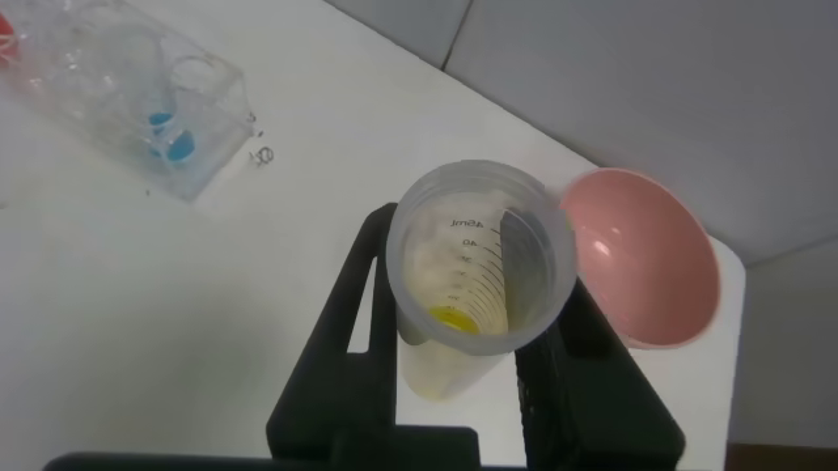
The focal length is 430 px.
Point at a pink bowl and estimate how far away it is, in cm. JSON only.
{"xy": [647, 259], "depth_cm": 37.9}
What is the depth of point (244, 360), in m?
0.293
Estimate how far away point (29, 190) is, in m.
0.303
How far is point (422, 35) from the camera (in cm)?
42.3
